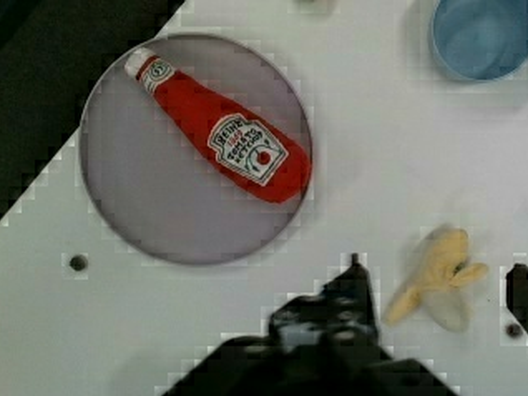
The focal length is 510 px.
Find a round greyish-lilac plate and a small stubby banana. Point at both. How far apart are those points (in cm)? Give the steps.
Round greyish-lilac plate: pixel (127, 207), depth: about 57.4 cm
Small stubby banana: pixel (437, 282), depth: about 56.9 cm
Offset in the image plane: about 35.6 cm
Depth offset = 57.4 - 56.9 = 0.5 cm
Distance = sqrt(offset in the image plane^2 + depth offset^2) = sqrt(35.6^2 + 0.5^2) = 35.6 cm
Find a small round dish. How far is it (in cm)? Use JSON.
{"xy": [484, 39], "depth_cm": 57.3}
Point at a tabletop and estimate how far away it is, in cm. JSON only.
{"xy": [520, 175], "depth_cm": 58.2}
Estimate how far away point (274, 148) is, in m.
0.517
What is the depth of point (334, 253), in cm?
57.6
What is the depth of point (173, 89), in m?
0.534
